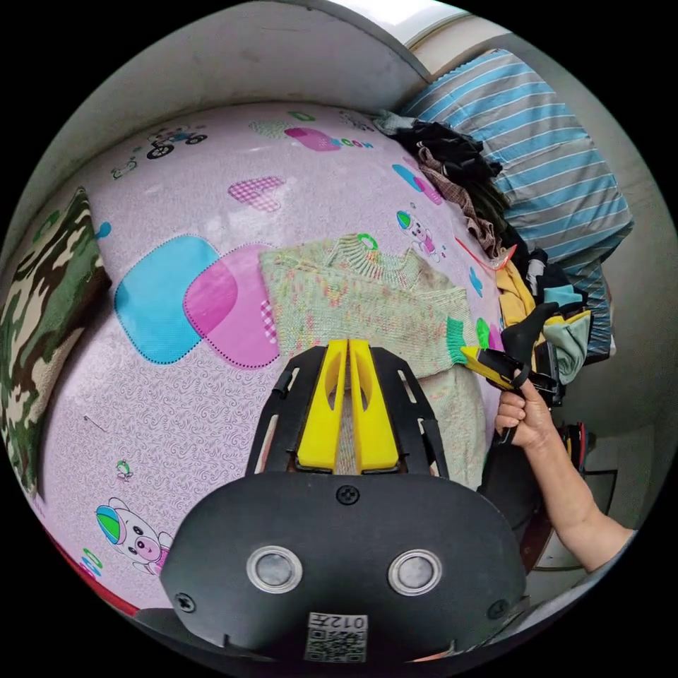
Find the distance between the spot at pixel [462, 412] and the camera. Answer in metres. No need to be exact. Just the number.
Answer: 0.30
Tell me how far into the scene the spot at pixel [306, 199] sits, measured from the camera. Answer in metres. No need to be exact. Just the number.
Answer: 0.27
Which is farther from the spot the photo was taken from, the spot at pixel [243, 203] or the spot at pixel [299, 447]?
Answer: spot at pixel [243, 203]
